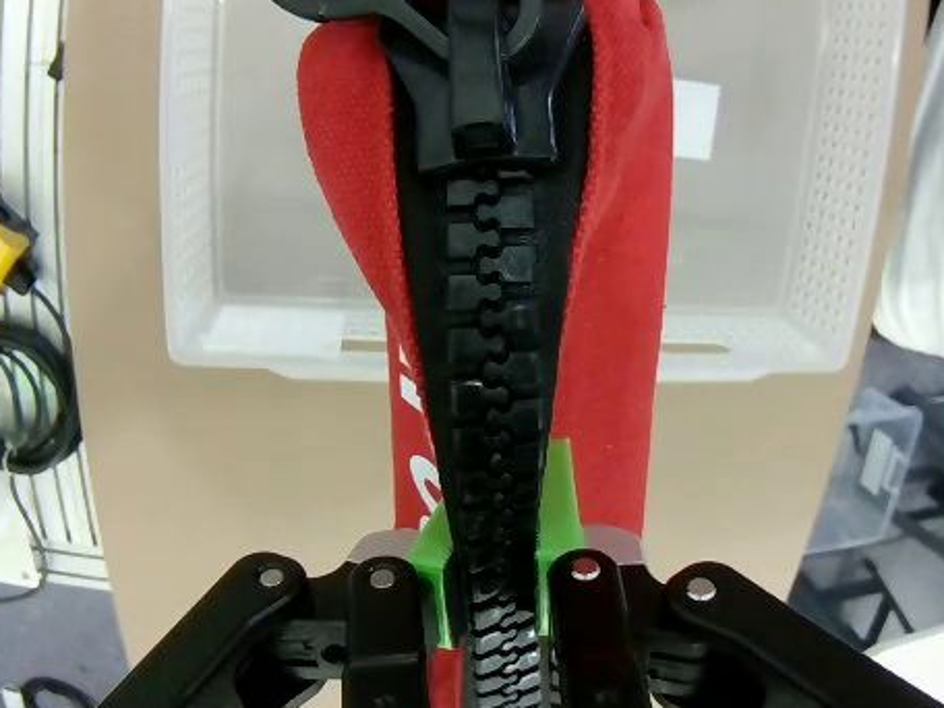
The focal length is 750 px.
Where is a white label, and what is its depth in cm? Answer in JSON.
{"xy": [696, 98], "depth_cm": 46.9}
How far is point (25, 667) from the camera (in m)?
1.596
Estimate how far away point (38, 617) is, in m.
1.552
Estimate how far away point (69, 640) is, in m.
1.586
